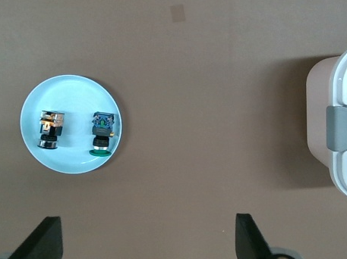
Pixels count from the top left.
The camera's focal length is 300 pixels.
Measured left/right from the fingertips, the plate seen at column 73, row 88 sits 17 cm left.
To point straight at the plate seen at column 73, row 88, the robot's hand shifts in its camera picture up.
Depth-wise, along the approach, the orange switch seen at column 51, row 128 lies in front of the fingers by 35 cm.
